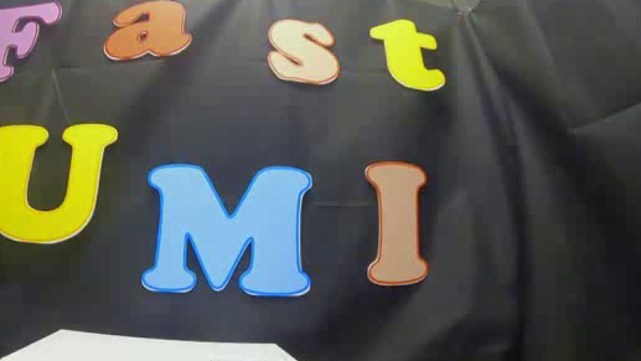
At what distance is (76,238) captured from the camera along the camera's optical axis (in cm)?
69.9

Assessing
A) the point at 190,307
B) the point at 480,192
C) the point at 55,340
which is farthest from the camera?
the point at 480,192

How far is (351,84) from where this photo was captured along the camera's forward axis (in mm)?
1005

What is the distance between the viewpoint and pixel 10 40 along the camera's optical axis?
81.7 centimetres

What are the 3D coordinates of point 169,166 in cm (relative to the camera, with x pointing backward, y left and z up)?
(-80.3, 31.1, 3.7)

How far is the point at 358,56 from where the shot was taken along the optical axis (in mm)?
1053

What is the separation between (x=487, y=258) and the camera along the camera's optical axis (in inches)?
34.95

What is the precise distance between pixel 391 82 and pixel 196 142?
53.5cm

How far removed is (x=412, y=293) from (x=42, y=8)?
130.3 centimetres

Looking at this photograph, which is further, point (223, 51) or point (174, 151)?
point (223, 51)

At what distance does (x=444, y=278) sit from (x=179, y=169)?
64.1 cm

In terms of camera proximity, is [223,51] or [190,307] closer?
[190,307]

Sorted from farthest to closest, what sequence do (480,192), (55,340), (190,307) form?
(480,192)
(190,307)
(55,340)

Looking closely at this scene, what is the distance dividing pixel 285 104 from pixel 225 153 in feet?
0.664

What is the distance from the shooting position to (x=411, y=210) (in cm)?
90.7

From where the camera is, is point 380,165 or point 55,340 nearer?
point 55,340

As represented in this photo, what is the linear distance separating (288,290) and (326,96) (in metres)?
0.526

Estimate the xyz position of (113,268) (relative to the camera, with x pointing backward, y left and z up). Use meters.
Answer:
(-0.702, 0.401, -0.196)

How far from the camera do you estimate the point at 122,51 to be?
891mm

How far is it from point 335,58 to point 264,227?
1.792ft

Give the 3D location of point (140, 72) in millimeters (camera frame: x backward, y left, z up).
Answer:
(-879, 409, 311)

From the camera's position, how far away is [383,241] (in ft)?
2.837

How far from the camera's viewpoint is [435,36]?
1.147 meters
